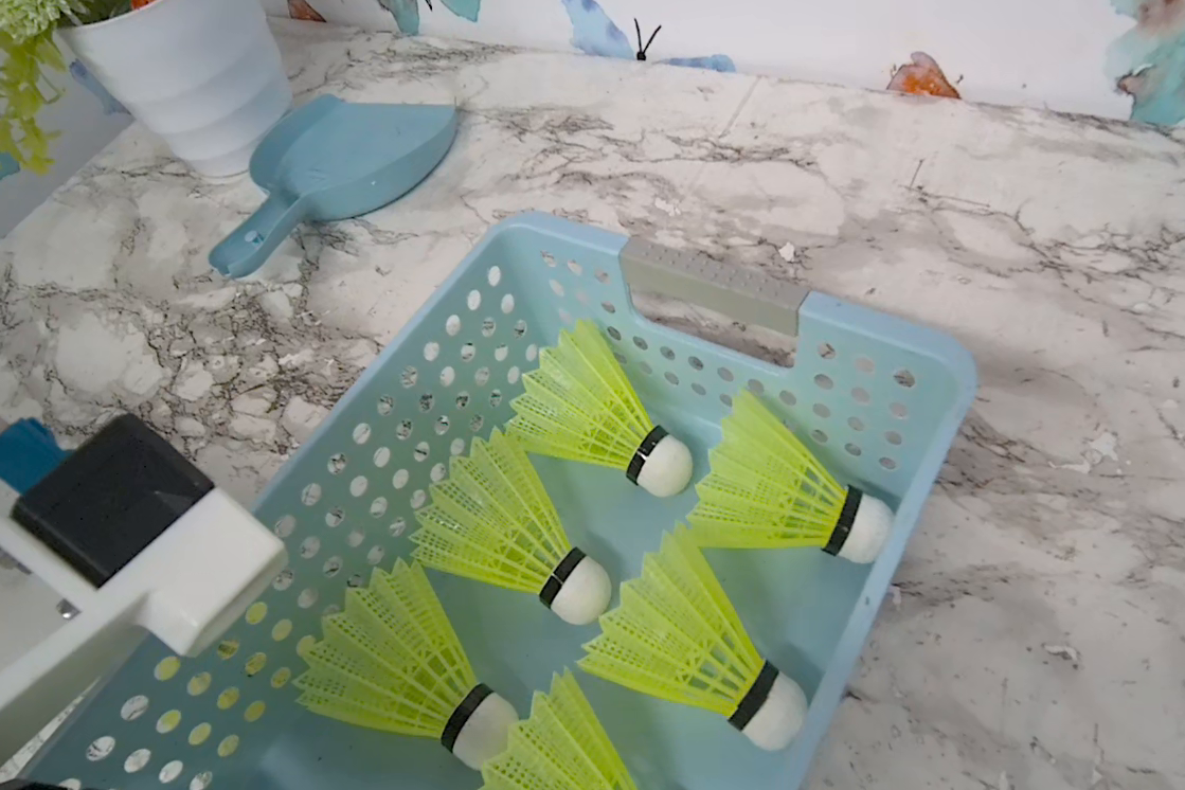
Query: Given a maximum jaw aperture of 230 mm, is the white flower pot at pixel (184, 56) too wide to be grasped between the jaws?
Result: No.
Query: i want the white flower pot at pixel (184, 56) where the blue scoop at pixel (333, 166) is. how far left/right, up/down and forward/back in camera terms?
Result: Right: 76 mm, then down: 45 mm, then forward: 51 mm.
